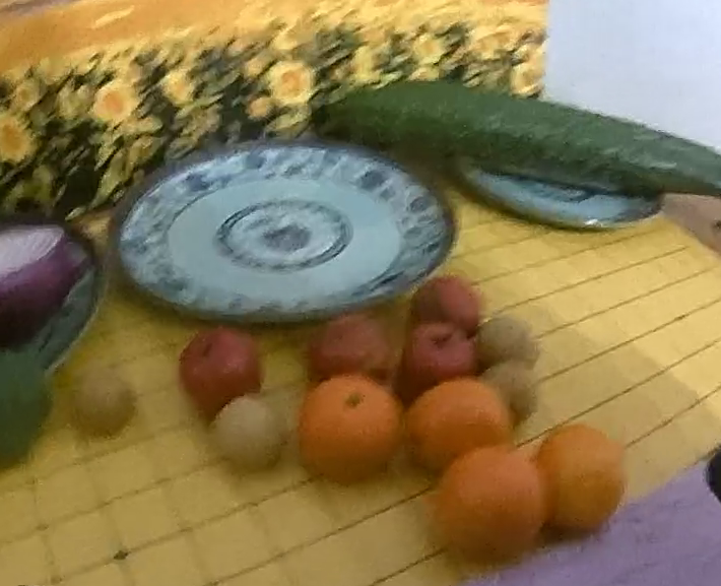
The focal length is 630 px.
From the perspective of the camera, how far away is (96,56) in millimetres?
317

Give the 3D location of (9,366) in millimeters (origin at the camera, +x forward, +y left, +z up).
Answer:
(203, 129, -23)

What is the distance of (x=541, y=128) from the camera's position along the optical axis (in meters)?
0.360

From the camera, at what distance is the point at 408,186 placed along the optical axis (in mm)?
355

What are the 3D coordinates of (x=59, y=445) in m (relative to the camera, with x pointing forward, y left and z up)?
(0.212, 0.115, -0.055)

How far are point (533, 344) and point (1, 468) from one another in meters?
0.214

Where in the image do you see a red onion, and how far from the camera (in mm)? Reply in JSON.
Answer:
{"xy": [17, 283], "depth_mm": 212}

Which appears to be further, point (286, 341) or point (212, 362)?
point (286, 341)

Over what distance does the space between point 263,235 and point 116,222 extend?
77mm

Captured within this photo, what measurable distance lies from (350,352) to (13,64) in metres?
0.252

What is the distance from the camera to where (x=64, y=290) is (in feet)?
0.784

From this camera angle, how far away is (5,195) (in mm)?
324

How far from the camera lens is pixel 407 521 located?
19.6cm

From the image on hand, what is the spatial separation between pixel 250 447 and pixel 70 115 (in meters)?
0.240

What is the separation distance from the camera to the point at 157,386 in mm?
240

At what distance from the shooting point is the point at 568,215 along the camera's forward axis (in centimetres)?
34.6

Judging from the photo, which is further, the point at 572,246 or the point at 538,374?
the point at 572,246

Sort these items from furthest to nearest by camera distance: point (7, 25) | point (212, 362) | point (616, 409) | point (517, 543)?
point (7, 25) > point (616, 409) > point (212, 362) > point (517, 543)
